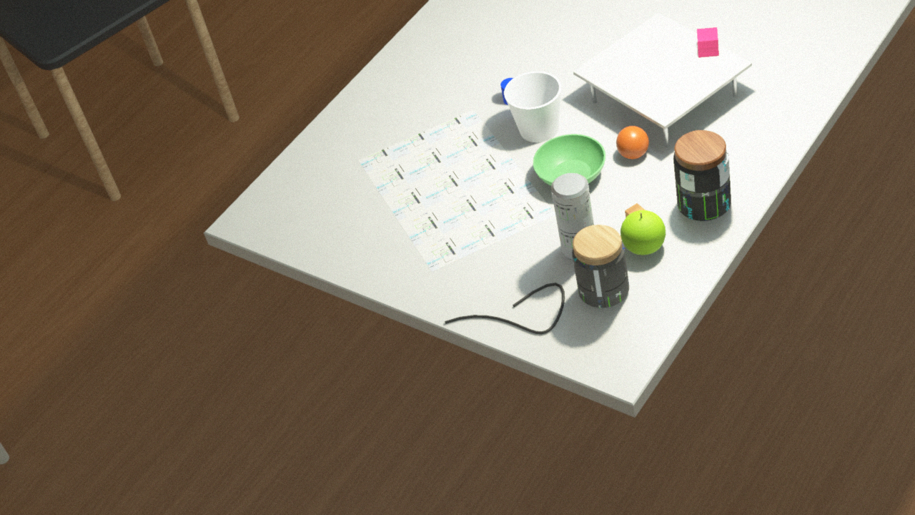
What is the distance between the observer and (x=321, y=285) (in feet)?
7.45

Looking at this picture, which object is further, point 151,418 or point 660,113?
point 151,418

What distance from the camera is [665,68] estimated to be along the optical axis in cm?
235.8

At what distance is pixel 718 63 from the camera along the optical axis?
2.34 meters

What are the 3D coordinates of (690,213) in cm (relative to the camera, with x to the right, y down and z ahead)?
(34.3, -6.5, 219.8)

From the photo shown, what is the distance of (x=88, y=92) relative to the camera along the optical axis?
4.15 metres

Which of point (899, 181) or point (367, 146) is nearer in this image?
point (367, 146)

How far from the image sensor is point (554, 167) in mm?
2334

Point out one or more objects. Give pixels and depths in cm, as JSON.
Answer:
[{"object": "cup", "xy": [535, 104], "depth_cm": 241.4}, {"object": "jar", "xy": [600, 266], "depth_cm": 206.0}]

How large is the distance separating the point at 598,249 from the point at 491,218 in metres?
0.27

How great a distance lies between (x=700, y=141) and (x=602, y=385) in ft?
1.29

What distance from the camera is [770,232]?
3.36 m

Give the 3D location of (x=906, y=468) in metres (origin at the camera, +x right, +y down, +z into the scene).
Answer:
(0.864, 0.405, 2.873)

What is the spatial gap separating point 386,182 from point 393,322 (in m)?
1.01

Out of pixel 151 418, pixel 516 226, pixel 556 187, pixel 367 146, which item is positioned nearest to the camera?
pixel 556 187

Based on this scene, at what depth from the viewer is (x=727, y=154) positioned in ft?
7.06

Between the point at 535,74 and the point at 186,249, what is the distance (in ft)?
4.95

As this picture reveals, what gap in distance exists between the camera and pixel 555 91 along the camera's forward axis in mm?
2374
